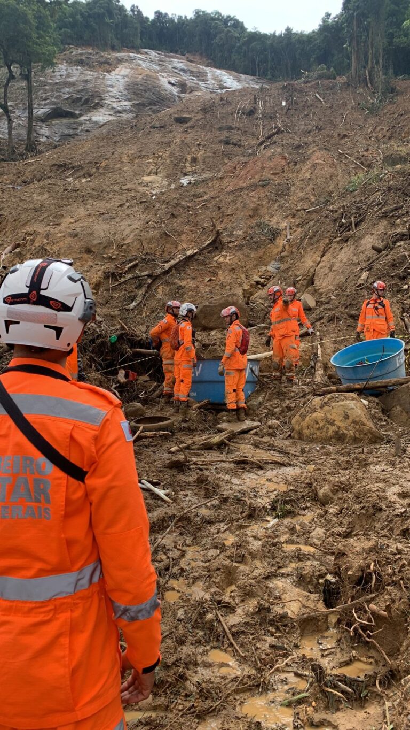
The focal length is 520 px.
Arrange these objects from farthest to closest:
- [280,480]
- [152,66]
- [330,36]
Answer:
1. [152,66]
2. [330,36]
3. [280,480]

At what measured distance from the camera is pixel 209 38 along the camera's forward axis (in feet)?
148

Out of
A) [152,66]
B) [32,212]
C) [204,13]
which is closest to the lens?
[32,212]

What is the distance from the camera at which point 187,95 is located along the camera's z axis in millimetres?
34781

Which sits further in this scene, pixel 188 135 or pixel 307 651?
pixel 188 135

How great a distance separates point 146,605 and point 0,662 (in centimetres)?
42

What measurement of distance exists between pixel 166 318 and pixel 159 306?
5693 mm

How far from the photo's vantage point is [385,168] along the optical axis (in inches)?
704

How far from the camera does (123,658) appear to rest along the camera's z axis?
1.71 meters

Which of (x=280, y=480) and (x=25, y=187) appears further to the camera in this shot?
(x=25, y=187)

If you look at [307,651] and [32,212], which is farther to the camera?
[32,212]

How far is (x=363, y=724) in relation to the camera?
8.12 feet

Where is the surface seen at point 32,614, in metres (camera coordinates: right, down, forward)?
(-0.47, 0.68, 1.42)

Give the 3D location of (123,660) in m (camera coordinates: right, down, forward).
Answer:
(-0.27, 0.97, 1.71)

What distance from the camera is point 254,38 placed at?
3997 cm

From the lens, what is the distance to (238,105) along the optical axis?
2642 centimetres

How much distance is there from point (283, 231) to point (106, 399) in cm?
1632

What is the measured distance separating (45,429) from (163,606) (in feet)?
8.31

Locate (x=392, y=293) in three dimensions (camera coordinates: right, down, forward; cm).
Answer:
(445, -170, 1230)

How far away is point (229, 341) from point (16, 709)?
276 inches

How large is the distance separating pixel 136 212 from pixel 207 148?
6.19 m

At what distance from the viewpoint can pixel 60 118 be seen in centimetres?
3059

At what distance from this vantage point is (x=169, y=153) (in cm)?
2309
